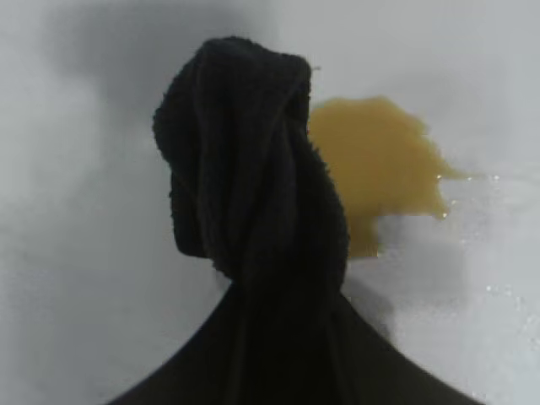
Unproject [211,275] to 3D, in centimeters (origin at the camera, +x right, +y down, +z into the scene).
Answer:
(-2.5, 3.3, 17.4)

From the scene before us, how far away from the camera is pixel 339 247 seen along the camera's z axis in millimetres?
106

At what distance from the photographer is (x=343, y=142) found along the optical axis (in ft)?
0.561

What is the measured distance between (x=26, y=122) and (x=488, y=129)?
192 mm

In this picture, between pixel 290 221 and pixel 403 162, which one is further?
pixel 403 162

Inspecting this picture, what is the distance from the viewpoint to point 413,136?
167 mm

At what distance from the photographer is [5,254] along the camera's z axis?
0.190 metres

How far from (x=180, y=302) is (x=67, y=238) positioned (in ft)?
0.186

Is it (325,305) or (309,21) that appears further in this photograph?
(309,21)

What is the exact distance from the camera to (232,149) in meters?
0.106

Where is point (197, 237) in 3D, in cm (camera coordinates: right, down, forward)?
(-2.3, 1.3, 13.0)

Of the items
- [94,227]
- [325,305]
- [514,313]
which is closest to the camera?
[325,305]

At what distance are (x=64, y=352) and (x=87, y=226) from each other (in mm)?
54

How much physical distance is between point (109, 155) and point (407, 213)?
125 mm

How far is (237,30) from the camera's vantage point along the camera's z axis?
0.183 m

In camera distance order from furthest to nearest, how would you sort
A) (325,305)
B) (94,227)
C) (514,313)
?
(94,227) > (514,313) > (325,305)

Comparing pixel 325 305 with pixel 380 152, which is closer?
pixel 325 305

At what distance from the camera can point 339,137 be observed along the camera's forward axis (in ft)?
0.562

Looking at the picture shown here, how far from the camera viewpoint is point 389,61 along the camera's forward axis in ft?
0.559

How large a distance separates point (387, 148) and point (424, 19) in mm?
52

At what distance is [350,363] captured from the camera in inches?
2.93

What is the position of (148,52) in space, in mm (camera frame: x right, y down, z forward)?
(-54, -61, 189)

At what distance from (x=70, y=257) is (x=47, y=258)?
1.1cm
